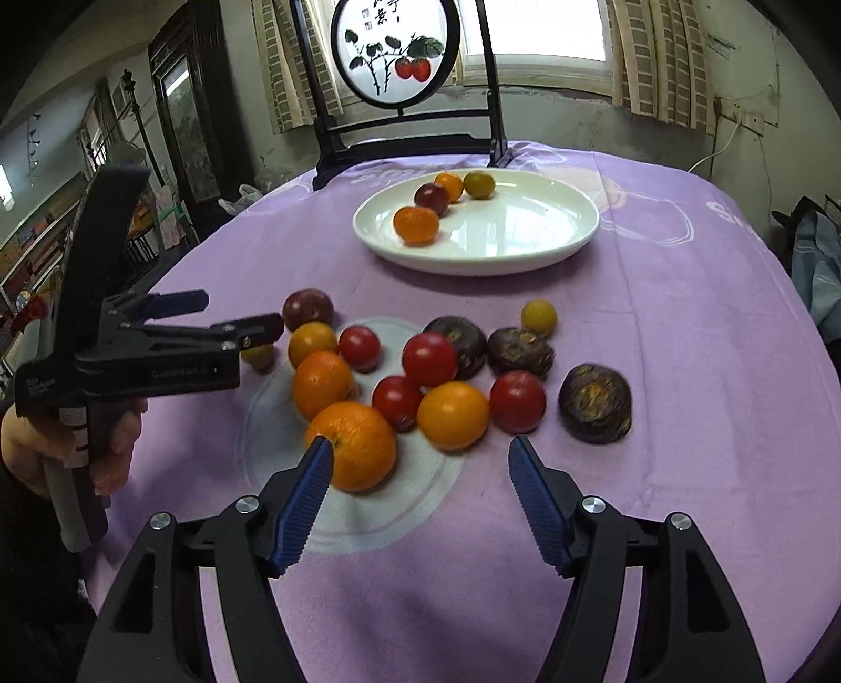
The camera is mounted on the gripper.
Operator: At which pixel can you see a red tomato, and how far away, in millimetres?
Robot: (518, 400), 155 millimetres
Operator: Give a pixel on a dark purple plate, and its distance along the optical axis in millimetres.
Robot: I can't tell, because I don't see any dark purple plate.
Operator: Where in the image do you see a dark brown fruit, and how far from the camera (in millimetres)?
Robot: (595, 403), 150 millimetres
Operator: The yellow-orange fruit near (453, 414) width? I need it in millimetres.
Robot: Close to 36 millimetres.
